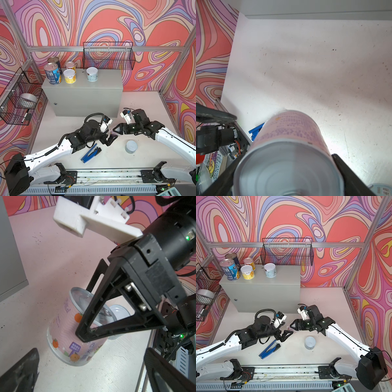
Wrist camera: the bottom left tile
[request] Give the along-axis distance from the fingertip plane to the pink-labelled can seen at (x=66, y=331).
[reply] 2.8 centimeters
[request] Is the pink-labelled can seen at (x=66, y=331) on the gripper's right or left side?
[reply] Left
